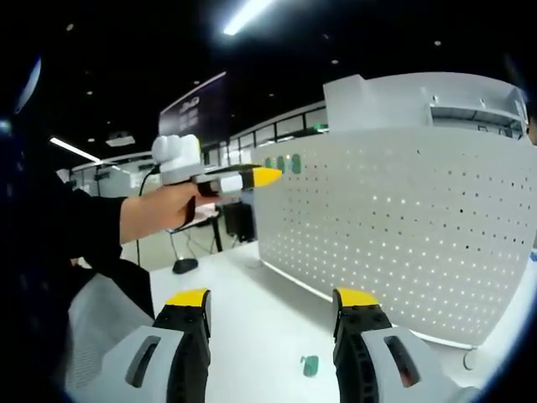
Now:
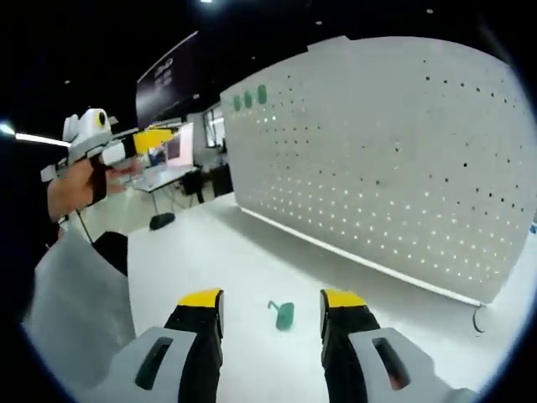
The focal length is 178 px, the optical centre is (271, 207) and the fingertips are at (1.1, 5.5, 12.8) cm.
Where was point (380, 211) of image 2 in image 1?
[384, 268]
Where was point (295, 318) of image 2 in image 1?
[319, 367]
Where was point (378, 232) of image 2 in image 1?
[381, 284]
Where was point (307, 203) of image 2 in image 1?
[323, 258]
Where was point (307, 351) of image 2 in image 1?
[328, 389]
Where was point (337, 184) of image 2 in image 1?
[350, 243]
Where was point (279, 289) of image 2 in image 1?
[303, 342]
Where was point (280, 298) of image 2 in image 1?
[306, 351]
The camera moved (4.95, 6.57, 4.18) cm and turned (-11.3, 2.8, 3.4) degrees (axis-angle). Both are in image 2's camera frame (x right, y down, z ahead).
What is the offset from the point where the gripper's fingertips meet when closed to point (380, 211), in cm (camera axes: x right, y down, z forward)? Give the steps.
Match in image 1: (384, 268)
Lens distortion: too large to triangulate
Depth ≈ 23.0 cm
Right of the camera ≈ 16.3 cm
Down from the camera ≈ 0.7 cm
Offset = (right, down, depth) − fingertips = (16.3, 0.7, 23.0) − (1.1, 5.5, 12.8) = (15.2, -4.8, 10.2) cm
Between the fingers? no
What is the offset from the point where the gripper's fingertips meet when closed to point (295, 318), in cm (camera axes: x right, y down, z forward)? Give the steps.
Match in image 1: (319, 367)
Lens distortion: too large to triangulate
Depth ≈ 20.6 cm
Right of the camera ≈ 3.3 cm
Down from the camera ≈ 15.0 cm
Offset = (right, down, depth) − fingertips = (3.3, 15.0, 20.6) − (1.1, 5.5, 12.8) = (2.2, 9.5, 7.8) cm
Between the fingers? no
